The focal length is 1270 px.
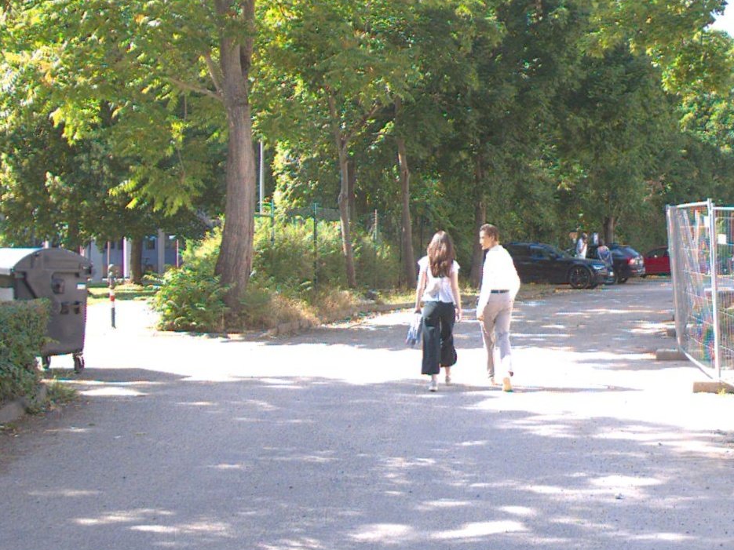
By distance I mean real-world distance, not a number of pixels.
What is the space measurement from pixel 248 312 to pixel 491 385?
7.65 m

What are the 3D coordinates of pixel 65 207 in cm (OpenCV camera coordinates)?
(-812, -174, 3527)

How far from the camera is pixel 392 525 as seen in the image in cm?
714

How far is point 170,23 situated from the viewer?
2095cm

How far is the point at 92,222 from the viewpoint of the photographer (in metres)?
36.1

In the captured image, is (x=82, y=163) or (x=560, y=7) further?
(x=82, y=163)

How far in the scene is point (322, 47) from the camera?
23034mm

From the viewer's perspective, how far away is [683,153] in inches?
2612

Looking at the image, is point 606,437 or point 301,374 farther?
point 301,374

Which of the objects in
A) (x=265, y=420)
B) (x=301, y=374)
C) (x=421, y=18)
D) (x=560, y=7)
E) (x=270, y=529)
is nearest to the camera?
(x=270, y=529)

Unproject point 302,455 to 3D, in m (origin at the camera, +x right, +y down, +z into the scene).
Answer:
(-0.47, 1.29, 9.57)

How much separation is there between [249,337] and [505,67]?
51.0 ft

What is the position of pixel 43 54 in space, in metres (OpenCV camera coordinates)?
(-5.20, -3.41, 21.04)

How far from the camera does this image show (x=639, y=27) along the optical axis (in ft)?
67.5

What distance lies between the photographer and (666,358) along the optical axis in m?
16.9

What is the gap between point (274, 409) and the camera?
1217 centimetres

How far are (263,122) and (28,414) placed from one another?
1244 cm

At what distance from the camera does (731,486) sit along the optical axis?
27.3 feet

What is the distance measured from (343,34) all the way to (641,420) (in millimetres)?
10843

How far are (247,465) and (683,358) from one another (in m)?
9.21

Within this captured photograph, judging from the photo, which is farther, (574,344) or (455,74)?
(455,74)

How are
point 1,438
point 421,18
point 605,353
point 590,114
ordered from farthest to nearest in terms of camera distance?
1. point 590,114
2. point 421,18
3. point 605,353
4. point 1,438

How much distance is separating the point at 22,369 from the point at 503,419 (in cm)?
446
